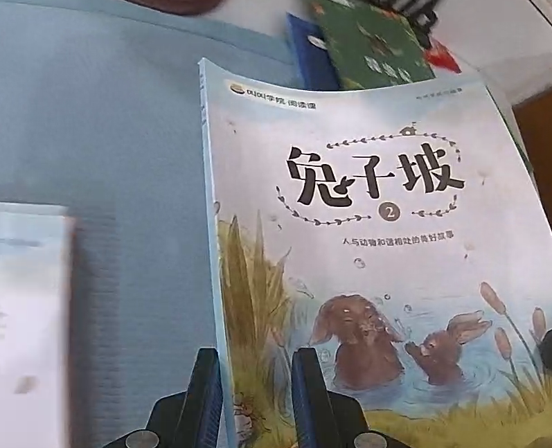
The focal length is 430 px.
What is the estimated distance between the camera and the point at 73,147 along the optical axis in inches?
8.94

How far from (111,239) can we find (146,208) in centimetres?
3.0

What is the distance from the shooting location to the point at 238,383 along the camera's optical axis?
124 mm

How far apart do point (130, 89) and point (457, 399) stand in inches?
10.28

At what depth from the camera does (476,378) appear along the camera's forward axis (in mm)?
178

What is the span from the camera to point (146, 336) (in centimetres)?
21.3

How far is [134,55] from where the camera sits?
270mm

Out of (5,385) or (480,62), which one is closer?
(5,385)

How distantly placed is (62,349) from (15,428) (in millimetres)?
41

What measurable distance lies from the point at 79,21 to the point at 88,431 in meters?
0.262

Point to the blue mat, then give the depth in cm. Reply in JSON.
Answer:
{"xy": [38, 114], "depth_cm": 22.0}

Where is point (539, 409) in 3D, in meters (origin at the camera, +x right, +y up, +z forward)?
(0.132, -0.089, 0.167)

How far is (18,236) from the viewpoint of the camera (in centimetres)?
16.2

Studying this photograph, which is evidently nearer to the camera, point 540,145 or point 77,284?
point 77,284

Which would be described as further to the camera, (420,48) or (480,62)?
(480,62)

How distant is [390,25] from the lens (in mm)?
461

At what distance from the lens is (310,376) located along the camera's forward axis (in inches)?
4.16

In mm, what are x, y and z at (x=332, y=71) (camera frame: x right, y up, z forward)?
(52, 140, 373)
